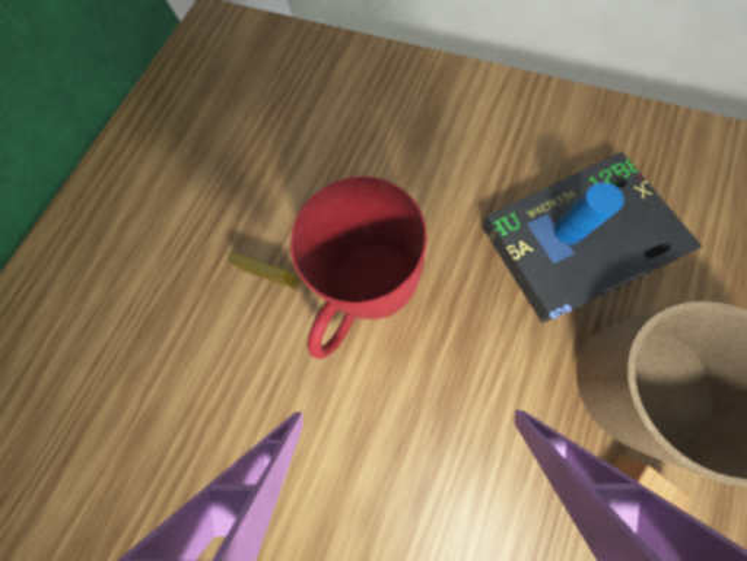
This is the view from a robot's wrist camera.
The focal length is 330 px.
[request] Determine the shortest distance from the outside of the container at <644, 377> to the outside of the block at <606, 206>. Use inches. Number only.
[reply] 1.0
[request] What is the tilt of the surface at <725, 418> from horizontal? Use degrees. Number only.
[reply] 87
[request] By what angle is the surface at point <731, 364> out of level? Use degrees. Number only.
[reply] 88
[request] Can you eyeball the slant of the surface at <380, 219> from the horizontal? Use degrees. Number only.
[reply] 86
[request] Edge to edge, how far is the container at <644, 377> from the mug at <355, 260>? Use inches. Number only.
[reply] 5.8
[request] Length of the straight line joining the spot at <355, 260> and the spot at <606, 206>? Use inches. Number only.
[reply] 8.4
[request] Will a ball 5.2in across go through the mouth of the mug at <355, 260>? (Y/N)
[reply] N
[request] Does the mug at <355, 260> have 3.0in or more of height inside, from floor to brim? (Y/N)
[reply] Y
